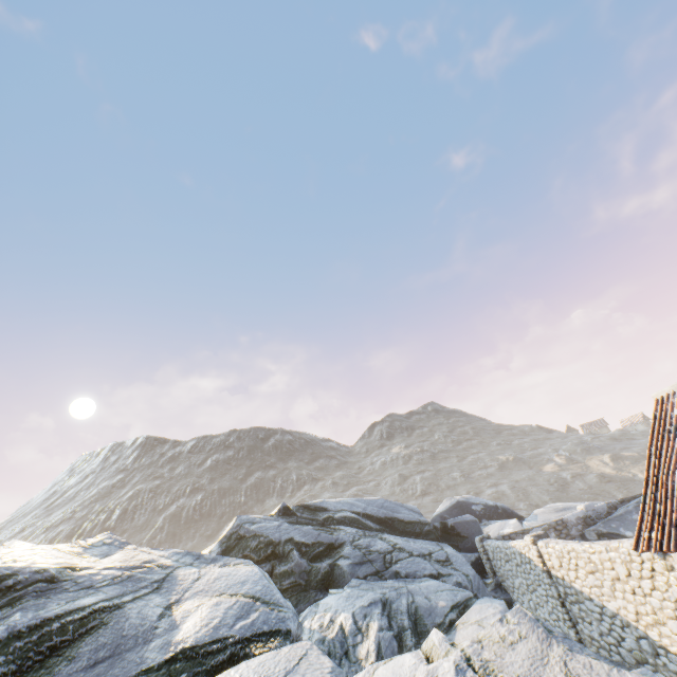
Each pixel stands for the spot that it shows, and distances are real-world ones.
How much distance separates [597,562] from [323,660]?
8.52 meters

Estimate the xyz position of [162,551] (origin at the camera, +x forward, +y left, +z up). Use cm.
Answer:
(1186, 617, -747)

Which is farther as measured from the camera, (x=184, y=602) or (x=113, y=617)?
(x=184, y=602)

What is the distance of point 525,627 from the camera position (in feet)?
12.4

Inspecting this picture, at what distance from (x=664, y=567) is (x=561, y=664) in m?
6.62

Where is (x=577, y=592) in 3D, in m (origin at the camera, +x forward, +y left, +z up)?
(10.75, -7.58, -8.08)

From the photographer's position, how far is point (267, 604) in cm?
821

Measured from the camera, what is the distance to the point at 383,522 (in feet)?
64.3

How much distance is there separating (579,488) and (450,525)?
46010 mm

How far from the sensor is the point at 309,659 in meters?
5.75

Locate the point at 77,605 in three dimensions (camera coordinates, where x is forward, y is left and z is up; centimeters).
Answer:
(759, 585, -599)

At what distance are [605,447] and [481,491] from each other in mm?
30977

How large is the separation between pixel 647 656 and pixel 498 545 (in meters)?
7.51

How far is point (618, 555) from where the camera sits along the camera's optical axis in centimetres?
869

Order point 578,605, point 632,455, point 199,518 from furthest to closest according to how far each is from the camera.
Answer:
point 199,518, point 632,455, point 578,605

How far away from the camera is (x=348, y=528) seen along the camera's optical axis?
17750 millimetres

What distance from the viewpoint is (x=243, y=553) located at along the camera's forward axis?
52.6 feet

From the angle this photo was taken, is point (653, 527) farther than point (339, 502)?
No

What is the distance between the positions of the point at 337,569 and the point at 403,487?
198 feet

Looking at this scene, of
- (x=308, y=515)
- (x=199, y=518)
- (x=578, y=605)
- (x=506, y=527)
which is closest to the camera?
(x=578, y=605)

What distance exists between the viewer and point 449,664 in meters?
3.62

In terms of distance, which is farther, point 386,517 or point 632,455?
point 632,455

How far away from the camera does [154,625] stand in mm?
7492
